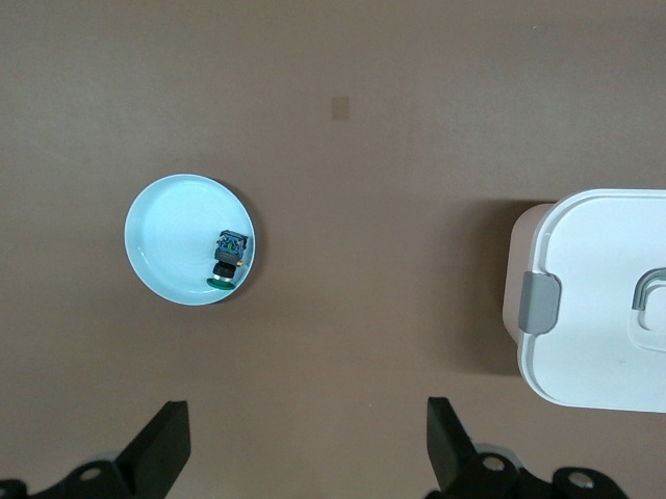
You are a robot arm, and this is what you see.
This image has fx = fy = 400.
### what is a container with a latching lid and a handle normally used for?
it's used for storing things and carrying them around.

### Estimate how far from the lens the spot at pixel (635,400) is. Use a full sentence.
From where the picture was taken, the spot at pixel (635,400) is about 435 millimetres away.

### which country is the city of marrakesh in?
morocco

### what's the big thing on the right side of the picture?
a white lidded container

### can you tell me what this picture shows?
a light blue plate with a small dark object on it and a white lidded container sit on a brownish surface, with black gripper parts at the bottom edge.

